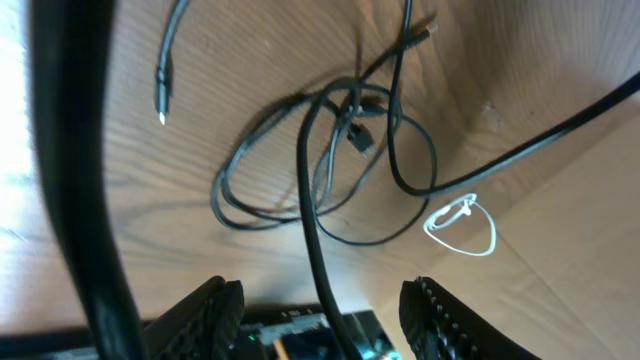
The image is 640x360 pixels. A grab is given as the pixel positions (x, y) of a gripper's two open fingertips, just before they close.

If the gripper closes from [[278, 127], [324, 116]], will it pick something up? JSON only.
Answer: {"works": false, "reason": "slips"}

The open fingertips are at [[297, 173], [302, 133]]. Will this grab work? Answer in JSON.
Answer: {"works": false, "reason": "too_narrow"}

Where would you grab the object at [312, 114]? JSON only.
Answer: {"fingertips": [[280, 159], [317, 151]]}

